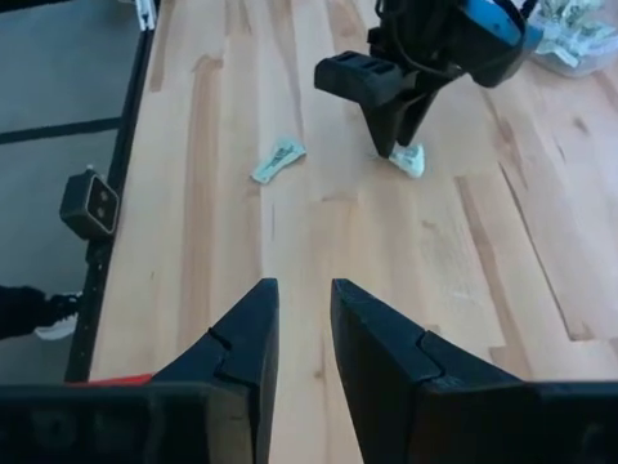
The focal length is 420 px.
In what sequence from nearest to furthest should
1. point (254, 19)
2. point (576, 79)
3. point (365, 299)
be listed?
point (365, 299) < point (576, 79) < point (254, 19)

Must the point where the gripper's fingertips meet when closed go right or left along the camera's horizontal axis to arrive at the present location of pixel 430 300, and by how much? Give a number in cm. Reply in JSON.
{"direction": "right", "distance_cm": 9.3}

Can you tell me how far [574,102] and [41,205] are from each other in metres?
1.634

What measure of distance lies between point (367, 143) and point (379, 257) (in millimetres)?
125

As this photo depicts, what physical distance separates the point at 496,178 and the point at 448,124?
0.245 ft

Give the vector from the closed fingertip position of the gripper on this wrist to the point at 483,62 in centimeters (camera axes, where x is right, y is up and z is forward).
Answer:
(12.0, 13.6, 19.1)

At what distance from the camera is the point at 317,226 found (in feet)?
1.232

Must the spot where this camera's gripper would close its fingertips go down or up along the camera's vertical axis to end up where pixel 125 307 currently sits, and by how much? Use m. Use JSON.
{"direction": "down", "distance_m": 0.047}

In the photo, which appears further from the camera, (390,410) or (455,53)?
(455,53)

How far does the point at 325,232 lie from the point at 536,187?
18.8 cm

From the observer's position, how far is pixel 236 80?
0.483 meters

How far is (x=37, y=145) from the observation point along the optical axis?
1642 millimetres

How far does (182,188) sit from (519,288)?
0.308m

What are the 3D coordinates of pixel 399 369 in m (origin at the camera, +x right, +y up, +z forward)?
(0.014, -0.022, 0.067)

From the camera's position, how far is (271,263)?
360 mm

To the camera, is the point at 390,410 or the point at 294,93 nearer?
the point at 390,410

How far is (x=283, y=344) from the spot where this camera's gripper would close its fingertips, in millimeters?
225

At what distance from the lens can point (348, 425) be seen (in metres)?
0.292

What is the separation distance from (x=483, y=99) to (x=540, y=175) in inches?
4.05

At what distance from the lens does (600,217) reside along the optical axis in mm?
362

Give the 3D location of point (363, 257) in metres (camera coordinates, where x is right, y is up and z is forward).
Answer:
(0.045, -0.021, 0.358)

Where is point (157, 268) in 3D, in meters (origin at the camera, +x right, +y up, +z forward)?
(-0.135, -0.033, 0.364)

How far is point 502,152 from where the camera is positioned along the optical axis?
403mm

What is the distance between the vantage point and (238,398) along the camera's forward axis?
4.9cm

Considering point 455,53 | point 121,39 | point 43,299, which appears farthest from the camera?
point 121,39

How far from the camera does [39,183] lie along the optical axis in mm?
1532

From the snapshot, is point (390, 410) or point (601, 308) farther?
point (601, 308)
